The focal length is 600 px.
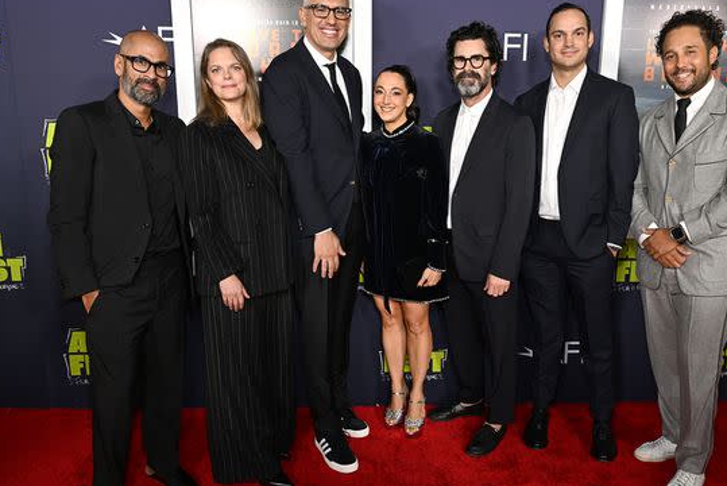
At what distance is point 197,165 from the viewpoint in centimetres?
230

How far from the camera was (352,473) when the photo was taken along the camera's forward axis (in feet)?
8.96

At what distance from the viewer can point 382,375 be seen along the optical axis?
11.1 ft

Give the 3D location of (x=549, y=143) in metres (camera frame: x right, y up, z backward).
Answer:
(0.85, 0.45, -2.72)

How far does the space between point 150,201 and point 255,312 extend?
0.60m

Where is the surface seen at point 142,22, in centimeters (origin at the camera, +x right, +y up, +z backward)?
(-110, 110, -303)

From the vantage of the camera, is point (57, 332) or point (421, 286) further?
point (57, 332)

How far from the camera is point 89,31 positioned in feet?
9.97

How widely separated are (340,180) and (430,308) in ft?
3.56

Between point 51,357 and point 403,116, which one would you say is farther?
point 51,357

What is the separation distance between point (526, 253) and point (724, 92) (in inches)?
41.4

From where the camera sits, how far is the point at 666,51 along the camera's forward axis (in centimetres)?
243

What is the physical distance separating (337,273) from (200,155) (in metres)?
0.82

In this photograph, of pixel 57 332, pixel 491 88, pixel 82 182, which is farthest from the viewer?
pixel 57 332

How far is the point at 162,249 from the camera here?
2344 mm

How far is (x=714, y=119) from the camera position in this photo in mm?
2368

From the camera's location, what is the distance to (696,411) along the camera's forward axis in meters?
2.49

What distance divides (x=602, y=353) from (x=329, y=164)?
1555mm

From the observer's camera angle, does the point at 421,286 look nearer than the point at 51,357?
Yes

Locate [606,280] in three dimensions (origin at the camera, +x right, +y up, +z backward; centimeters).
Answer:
(113, -17, -276)

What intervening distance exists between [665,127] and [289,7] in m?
1.85

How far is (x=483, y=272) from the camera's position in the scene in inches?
109

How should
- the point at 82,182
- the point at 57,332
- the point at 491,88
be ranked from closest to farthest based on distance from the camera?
the point at 82,182, the point at 491,88, the point at 57,332
